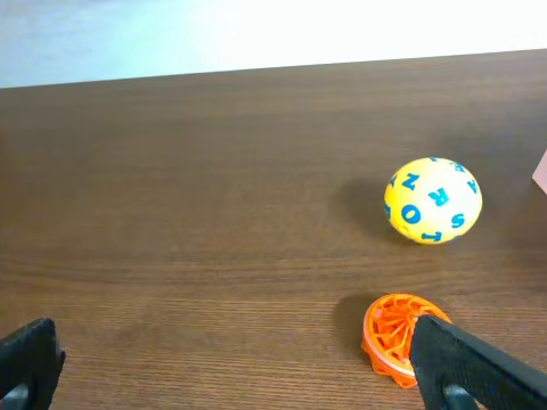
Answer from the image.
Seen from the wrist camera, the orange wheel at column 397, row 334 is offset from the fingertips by 9 cm right.
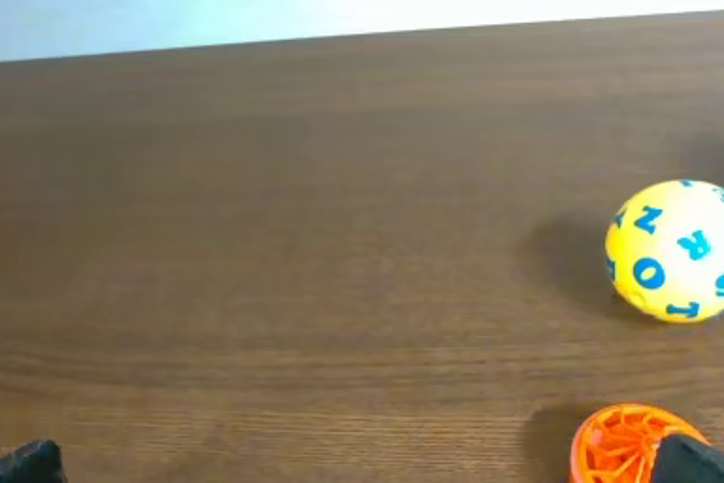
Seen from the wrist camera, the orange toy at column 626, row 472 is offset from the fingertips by 9 cm right.
